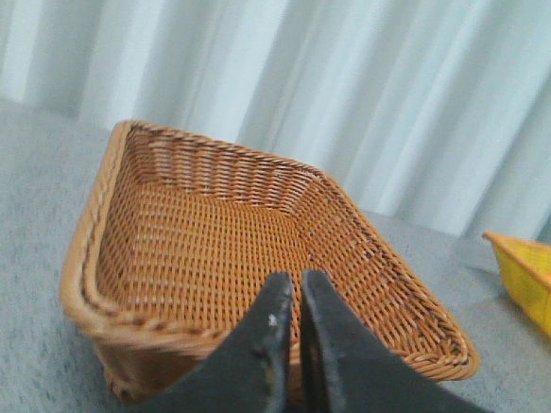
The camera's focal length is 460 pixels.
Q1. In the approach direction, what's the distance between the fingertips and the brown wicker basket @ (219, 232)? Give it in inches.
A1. 11.5 in

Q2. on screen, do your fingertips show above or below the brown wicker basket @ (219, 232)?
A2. Below

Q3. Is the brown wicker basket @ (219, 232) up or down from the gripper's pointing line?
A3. Down

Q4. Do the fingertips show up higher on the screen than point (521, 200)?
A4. No

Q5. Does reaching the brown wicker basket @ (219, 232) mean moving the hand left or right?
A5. Left

